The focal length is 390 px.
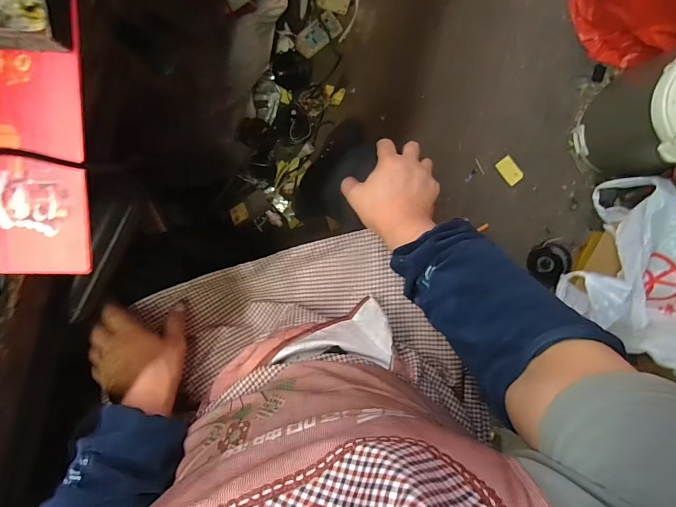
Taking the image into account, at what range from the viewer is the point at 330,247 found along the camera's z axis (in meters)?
0.548

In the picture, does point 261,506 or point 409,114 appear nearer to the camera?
point 261,506

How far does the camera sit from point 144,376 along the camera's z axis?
0.431 metres

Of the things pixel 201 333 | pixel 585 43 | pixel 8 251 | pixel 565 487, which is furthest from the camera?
pixel 585 43

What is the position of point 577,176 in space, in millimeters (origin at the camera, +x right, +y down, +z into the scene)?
(638, -205, 1042)

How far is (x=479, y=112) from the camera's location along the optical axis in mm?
1037

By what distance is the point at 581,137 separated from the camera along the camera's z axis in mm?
1004

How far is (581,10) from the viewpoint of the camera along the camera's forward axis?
98.3cm

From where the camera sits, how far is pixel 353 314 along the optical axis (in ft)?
1.711

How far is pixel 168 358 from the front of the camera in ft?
1.491

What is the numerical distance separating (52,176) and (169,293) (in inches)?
11.50

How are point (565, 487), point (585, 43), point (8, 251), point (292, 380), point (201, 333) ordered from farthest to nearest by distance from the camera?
point (585, 43) → point (201, 333) → point (292, 380) → point (8, 251) → point (565, 487)

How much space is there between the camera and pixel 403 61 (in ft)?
3.377

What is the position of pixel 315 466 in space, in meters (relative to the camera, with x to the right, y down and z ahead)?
(-0.014, 0.129, 0.238)

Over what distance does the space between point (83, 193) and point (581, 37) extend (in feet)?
3.962

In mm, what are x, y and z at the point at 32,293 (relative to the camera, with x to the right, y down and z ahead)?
(-242, 32, 311)

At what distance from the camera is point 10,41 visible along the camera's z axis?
0.816ft

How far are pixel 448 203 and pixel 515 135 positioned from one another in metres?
0.248

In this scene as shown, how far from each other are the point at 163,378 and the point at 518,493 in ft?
1.212

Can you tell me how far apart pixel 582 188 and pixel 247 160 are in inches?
34.62

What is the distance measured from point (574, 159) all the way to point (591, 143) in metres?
0.053

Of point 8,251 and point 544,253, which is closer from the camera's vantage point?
point 8,251

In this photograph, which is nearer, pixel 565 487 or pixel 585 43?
pixel 565 487
